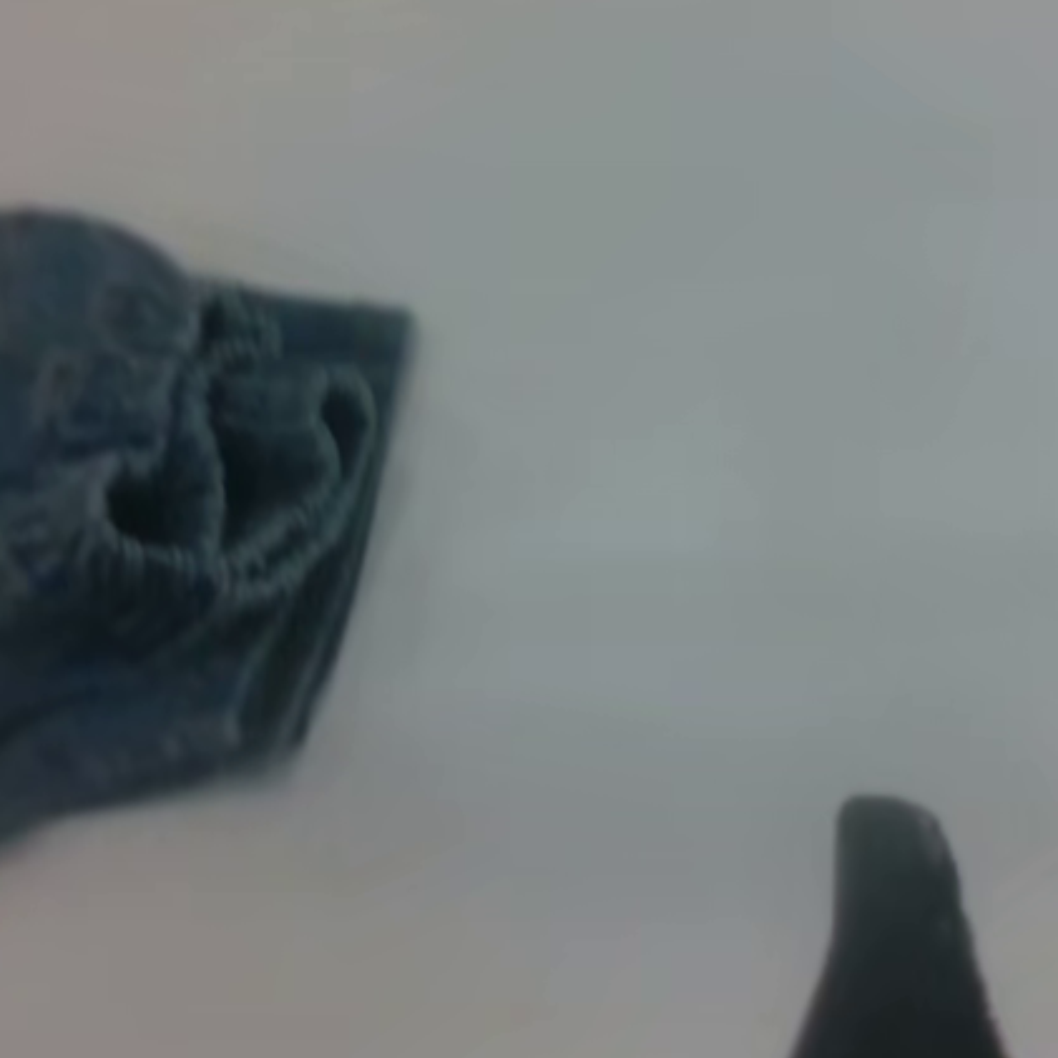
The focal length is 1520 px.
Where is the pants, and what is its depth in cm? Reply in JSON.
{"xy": [16, 682], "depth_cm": 45.6}
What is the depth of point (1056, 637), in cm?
47.5
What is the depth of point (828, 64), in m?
0.633
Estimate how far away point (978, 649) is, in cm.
47.5
